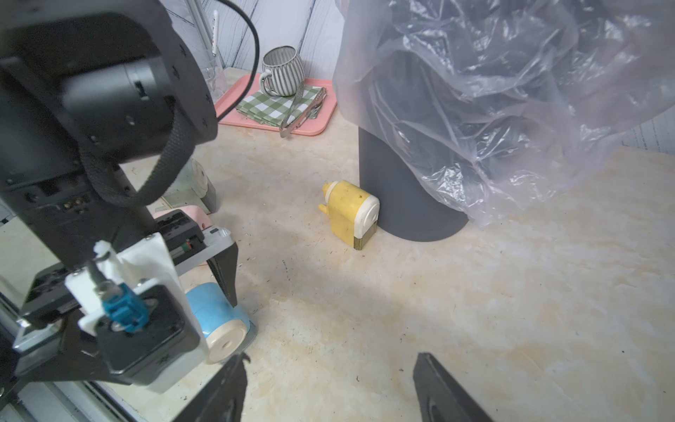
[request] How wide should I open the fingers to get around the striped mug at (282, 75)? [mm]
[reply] My estimate is 91 mm.
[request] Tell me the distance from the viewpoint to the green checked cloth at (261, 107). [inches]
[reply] Its depth is about 21.6 in.
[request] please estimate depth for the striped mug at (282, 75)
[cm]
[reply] Looks like 53.4 cm.
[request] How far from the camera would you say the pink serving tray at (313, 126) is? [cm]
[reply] It's about 51.0 cm away.
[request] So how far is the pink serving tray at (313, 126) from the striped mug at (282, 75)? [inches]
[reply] Somewhere around 5.5 in.
